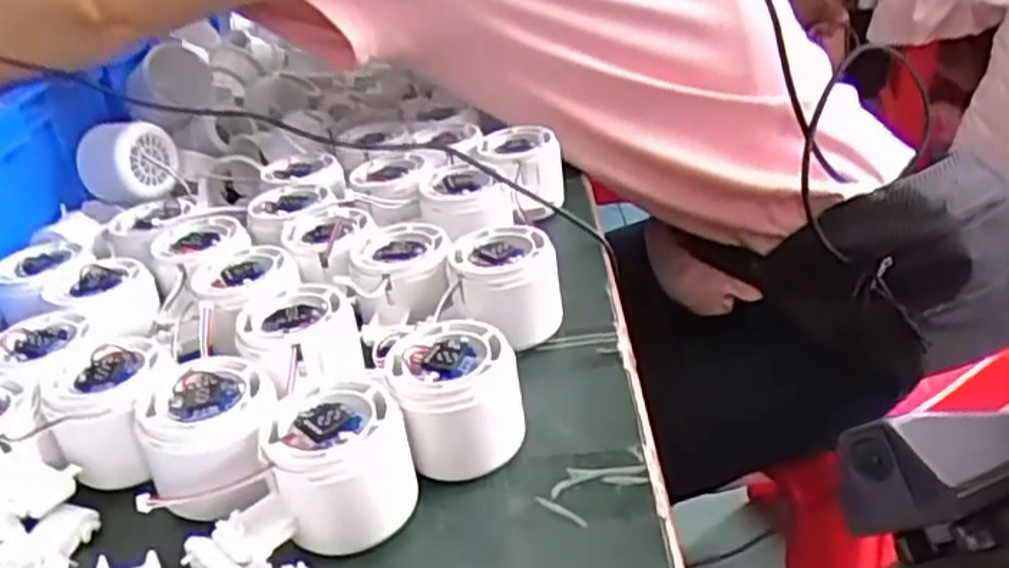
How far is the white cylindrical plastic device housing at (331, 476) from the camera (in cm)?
35.4
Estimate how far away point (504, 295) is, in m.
0.44
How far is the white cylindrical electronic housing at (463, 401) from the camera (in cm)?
38.2
